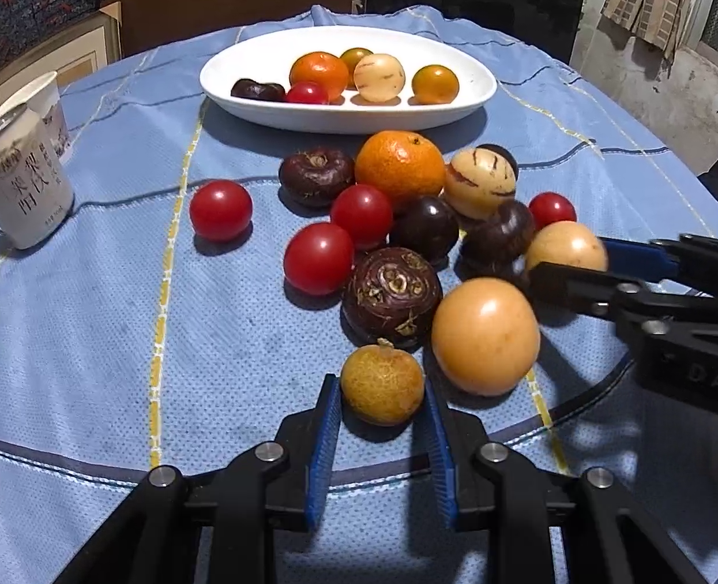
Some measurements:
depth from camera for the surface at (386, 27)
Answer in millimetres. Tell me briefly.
That's 441 mm.
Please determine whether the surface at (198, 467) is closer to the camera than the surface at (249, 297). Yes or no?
Yes.
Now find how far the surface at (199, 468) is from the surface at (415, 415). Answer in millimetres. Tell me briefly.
I get 85 mm.
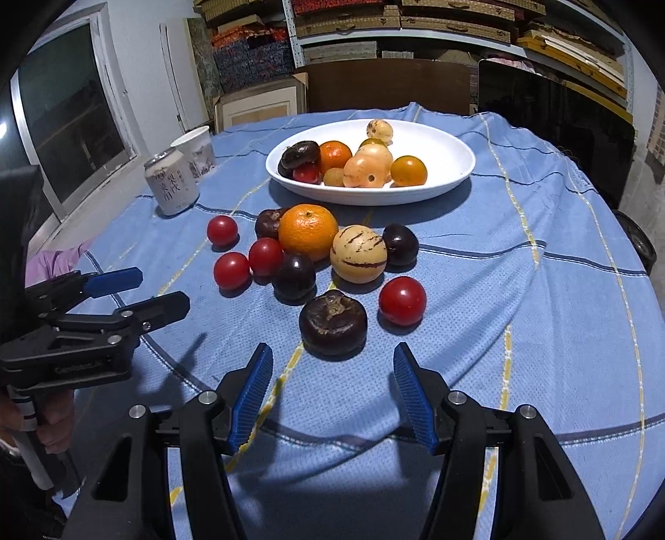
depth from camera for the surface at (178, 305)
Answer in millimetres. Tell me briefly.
That's 137 mm.
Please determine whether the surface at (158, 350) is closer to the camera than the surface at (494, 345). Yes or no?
No.
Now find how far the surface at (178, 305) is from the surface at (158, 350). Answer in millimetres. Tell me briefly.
I get 70 mm.
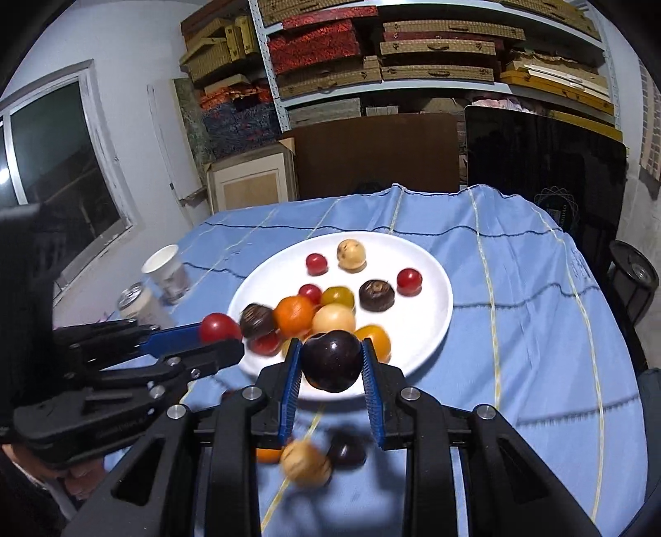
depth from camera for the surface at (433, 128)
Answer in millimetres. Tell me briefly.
That's 939 mm.
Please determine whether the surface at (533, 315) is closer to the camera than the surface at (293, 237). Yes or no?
Yes.
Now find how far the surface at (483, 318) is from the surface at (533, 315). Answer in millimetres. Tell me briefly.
I get 61 mm.
